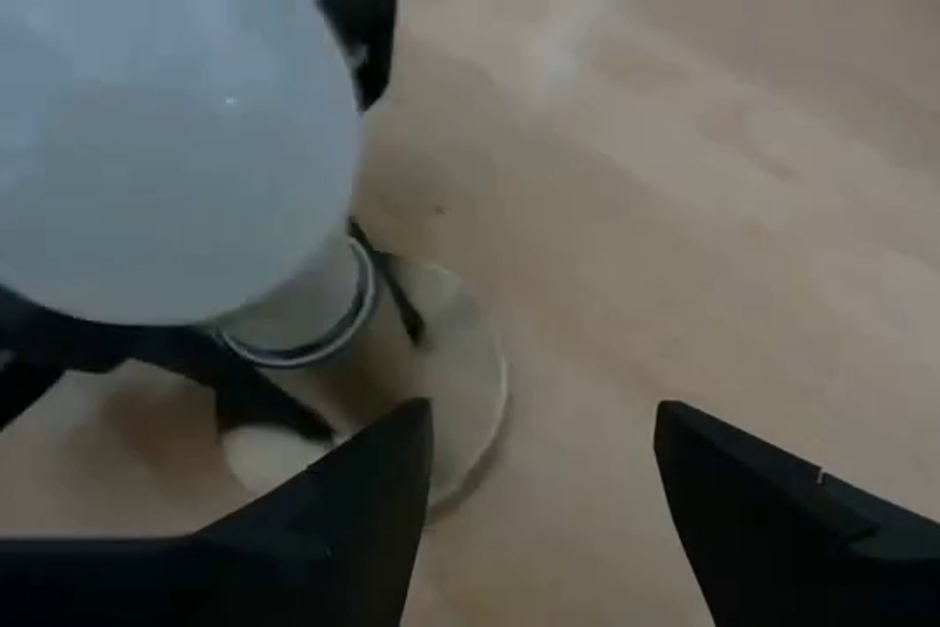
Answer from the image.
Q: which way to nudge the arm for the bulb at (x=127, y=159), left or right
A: left
